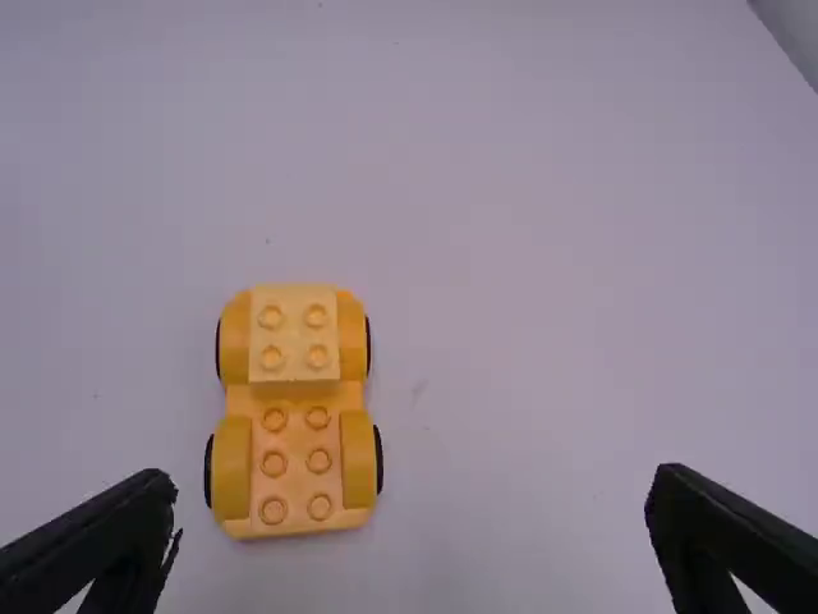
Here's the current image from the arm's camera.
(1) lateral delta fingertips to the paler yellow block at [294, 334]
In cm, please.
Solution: Close to 4.3 centimetres to the left.
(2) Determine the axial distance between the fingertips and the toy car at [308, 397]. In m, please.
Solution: It's 0.086 metres.
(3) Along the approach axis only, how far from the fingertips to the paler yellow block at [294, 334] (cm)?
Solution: Approximately 9.1 centimetres.
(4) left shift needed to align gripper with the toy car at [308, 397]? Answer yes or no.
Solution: Yes
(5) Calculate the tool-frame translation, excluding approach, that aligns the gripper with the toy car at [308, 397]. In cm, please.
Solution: Go 3.9 centimetres to the left and 3.8 centimetres down.
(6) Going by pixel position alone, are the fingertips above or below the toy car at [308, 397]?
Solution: The fingertips appear below the toy car at [308, 397] in the photo.
